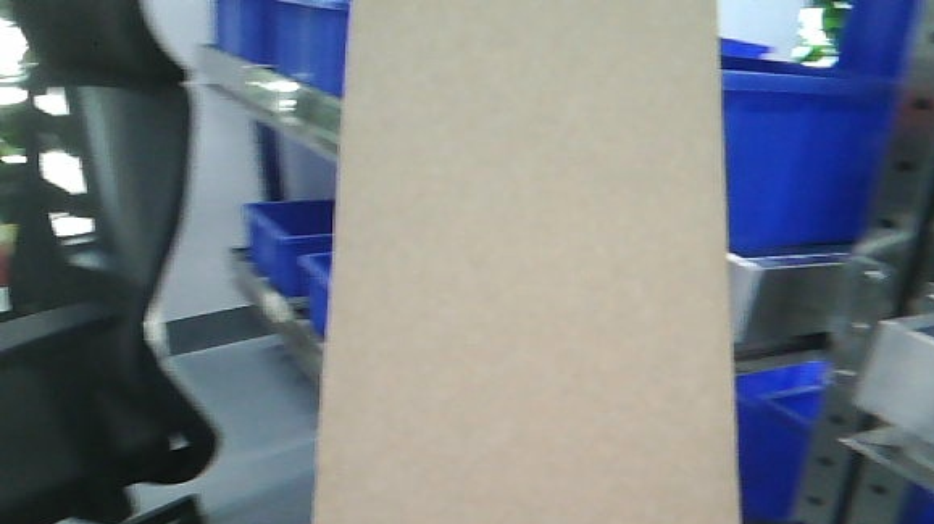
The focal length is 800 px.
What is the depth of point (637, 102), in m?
0.09
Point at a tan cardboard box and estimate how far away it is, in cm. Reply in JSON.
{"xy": [523, 323], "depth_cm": 8.8}
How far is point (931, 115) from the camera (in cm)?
64.5
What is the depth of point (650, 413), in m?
0.09
